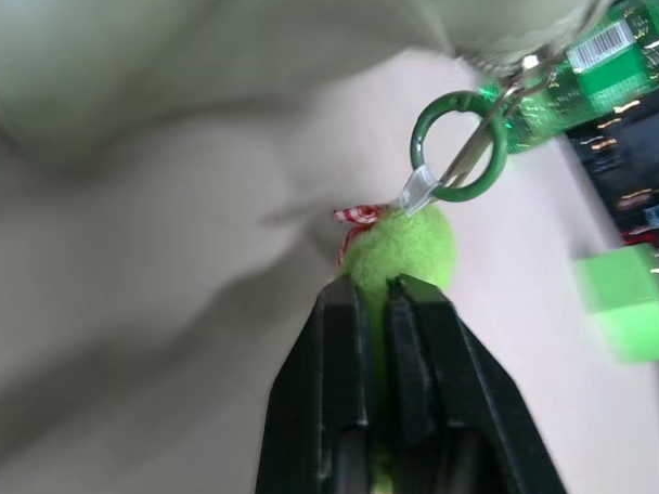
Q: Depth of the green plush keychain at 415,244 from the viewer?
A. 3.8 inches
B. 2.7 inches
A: A
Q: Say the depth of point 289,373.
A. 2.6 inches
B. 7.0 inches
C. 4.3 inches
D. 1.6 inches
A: A
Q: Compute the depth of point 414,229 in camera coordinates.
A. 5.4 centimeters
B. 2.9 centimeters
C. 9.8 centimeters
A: C
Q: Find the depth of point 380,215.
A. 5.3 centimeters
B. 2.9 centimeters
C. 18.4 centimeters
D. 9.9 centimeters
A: D
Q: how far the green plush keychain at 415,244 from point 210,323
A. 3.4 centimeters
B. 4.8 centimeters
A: B
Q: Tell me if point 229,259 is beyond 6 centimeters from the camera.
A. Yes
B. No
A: A
